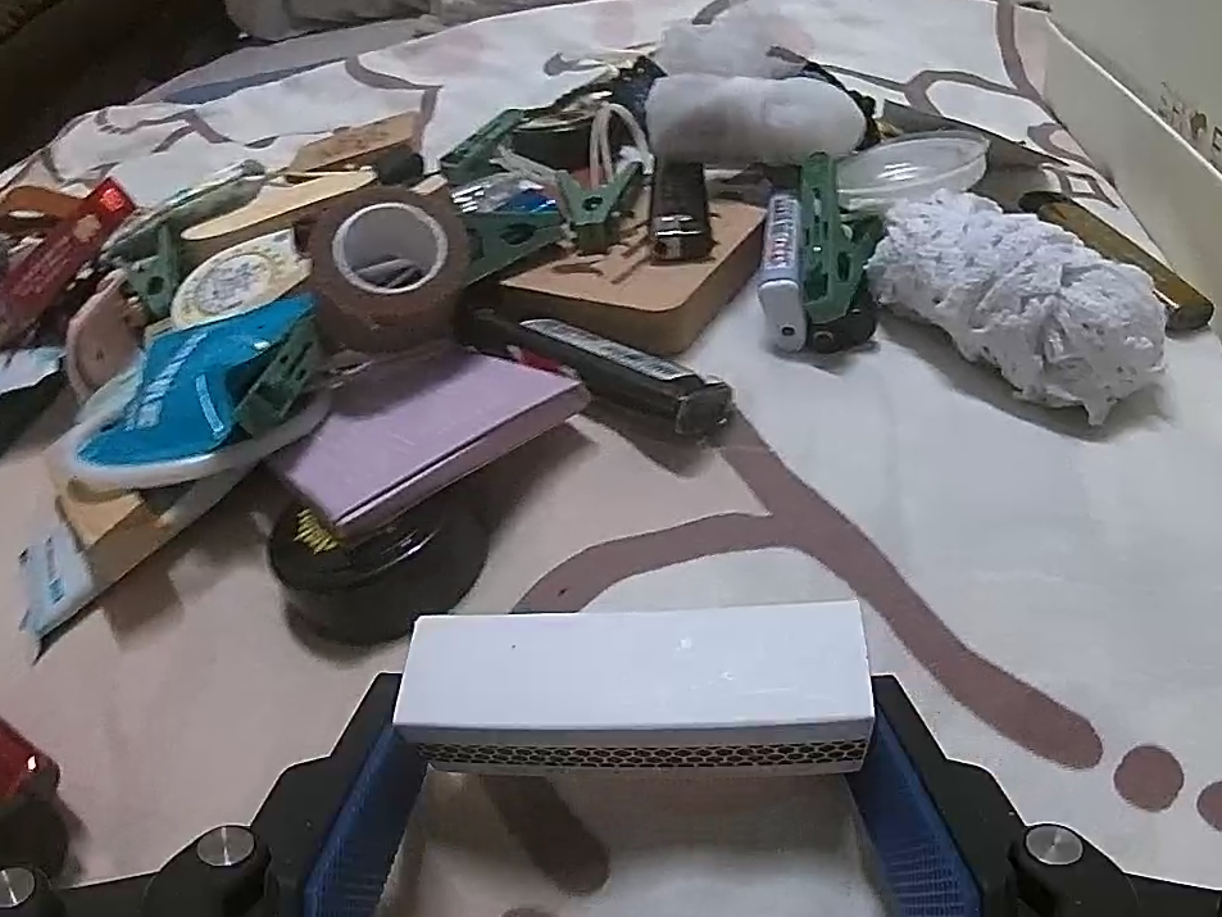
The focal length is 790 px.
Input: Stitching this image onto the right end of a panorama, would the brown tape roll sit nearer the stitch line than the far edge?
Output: Yes.
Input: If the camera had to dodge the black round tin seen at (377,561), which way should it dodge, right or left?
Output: Right.
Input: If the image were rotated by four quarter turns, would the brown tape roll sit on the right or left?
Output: Left.
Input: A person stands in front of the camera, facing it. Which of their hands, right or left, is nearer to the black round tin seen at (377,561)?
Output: Right.
